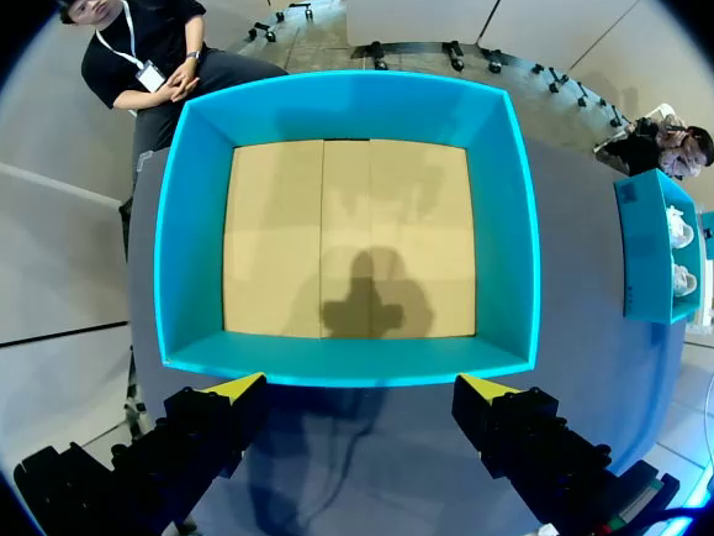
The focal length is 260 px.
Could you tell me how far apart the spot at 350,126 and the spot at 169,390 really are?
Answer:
0.520 meters
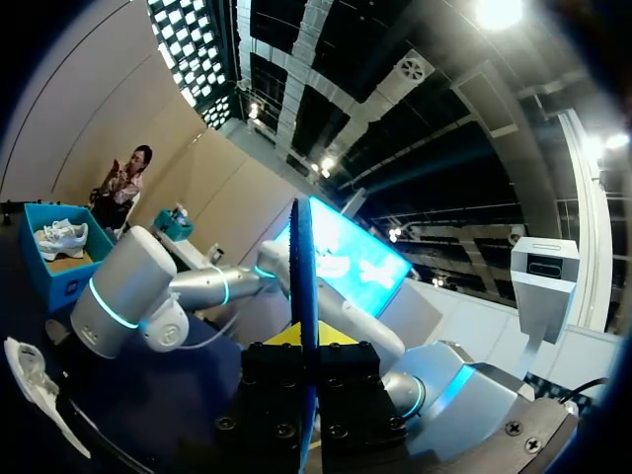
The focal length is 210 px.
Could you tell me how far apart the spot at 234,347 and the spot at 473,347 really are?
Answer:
2.151 meters
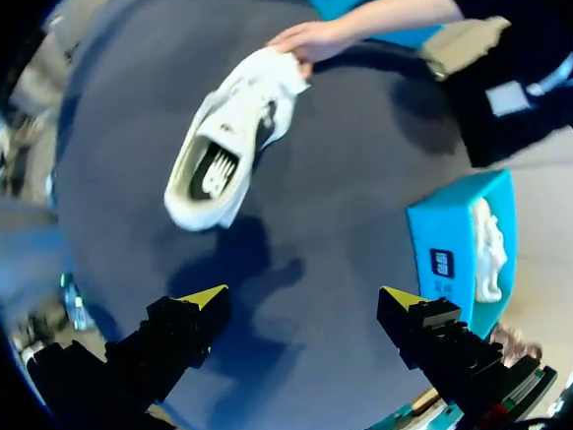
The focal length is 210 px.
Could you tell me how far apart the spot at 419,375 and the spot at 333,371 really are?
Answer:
0.353 meters
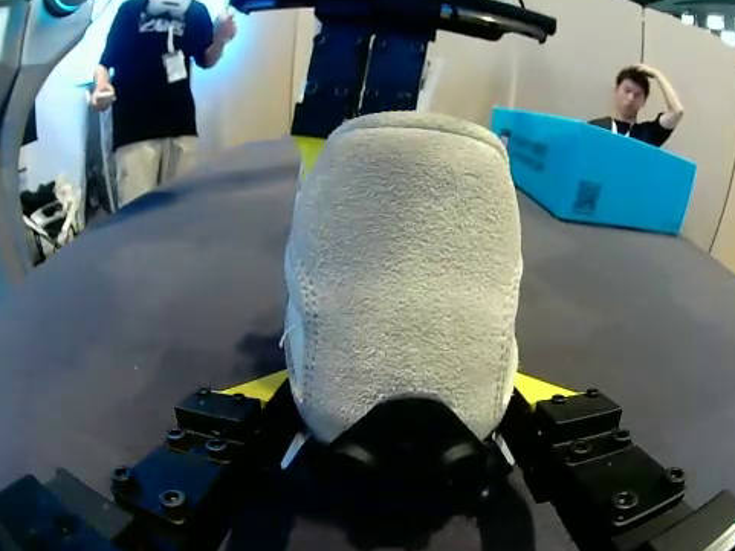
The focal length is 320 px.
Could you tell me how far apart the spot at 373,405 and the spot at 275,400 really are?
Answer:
0.037 meters
